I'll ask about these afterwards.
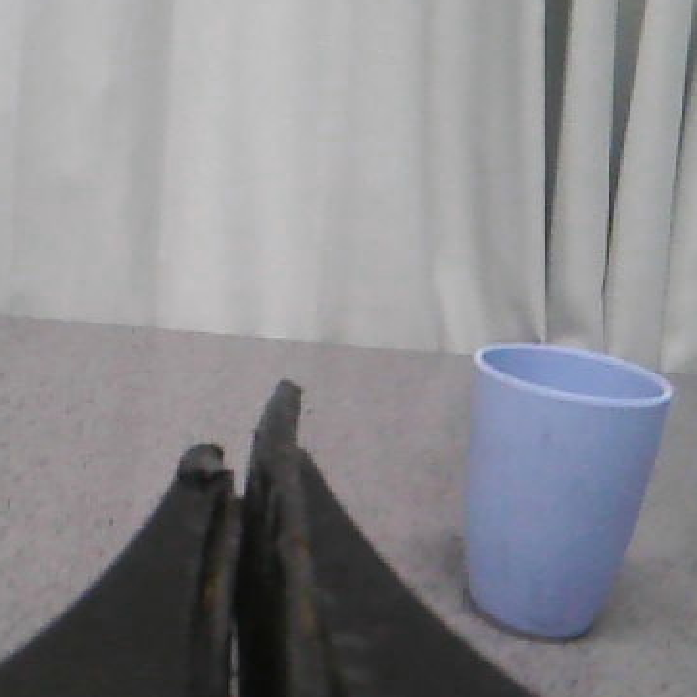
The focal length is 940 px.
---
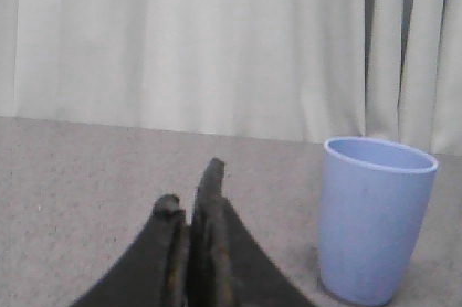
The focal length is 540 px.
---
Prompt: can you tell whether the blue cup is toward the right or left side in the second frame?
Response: right

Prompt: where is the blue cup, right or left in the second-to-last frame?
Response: right

